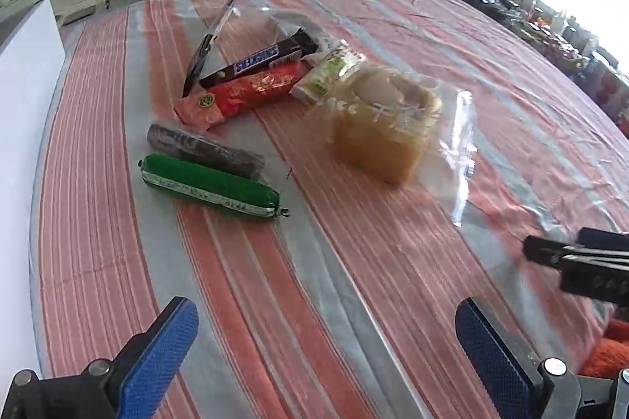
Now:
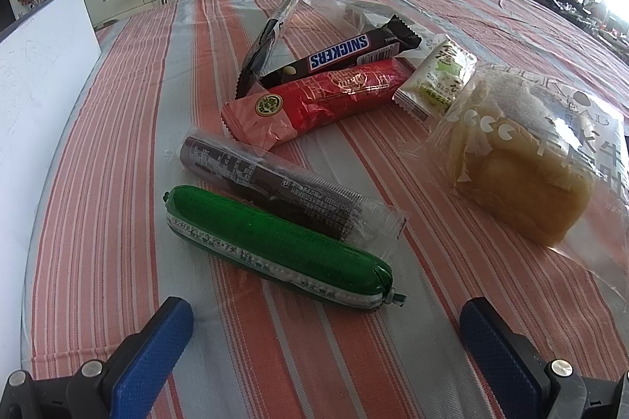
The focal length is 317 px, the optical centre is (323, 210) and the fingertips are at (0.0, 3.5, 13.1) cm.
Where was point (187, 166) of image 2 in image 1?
[152, 143]
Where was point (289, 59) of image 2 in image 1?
[221, 64]
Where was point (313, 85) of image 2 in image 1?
[236, 86]
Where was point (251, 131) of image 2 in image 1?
[194, 118]
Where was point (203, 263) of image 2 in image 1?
[167, 202]
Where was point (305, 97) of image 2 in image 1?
[230, 94]
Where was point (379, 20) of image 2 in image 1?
[290, 30]
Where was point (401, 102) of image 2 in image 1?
[296, 94]
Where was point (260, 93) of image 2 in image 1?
[200, 93]
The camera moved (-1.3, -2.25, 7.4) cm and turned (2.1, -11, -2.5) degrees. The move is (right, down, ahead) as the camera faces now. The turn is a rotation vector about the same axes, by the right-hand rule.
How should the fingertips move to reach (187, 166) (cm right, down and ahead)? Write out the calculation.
Same point in image 1: (152, 143)
Lens distortion: too large to triangulate
Depth ≈ 13.9 cm
Right of the camera ≈ -6.5 cm
Down from the camera ≈ -2.1 cm
From the fingertips = (right, down, depth) - fingertips = (-6.5, -2.1, 13.9) - (0.0, 3.5, 13.1) = (-6.5, -5.6, 0.8) cm
Would closing now pinch that exact spot? no
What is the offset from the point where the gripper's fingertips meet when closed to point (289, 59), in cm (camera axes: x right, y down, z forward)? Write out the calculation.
Same point in image 1: (221, 64)
Lens distortion: too large to triangulate
Depth ≈ 21.3 cm
Right of the camera ≈ -2.5 cm
Down from the camera ≈ -11.1 cm
From the fingertips = (right, down, depth) - fingertips = (-2.5, -11.1, 21.3) - (0.0, 3.5, 13.1) = (-2.5, -14.6, 8.2) cm
Would closing now pinch that exact spot? no
